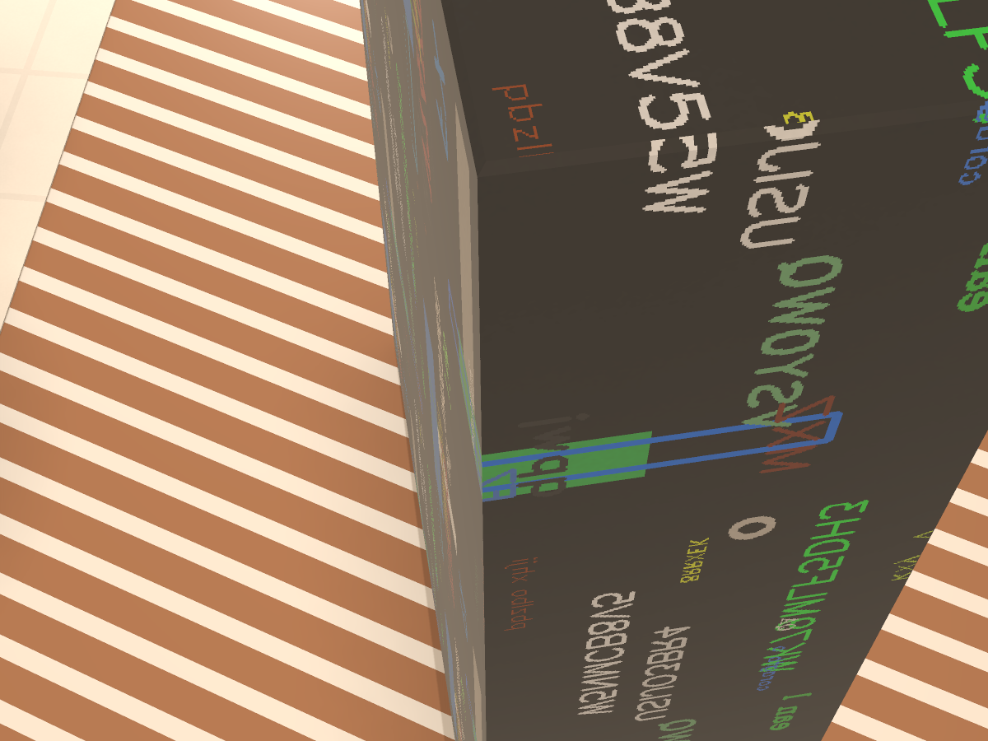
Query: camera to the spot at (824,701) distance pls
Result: 8.9 inches
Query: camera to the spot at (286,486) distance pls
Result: 16.5 inches
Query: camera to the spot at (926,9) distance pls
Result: 4.8 inches
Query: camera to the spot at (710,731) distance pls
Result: 9.1 inches
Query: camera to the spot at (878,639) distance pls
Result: 15.5 inches
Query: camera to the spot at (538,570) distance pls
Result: 6.8 inches
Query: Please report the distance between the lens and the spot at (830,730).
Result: 14.9 inches
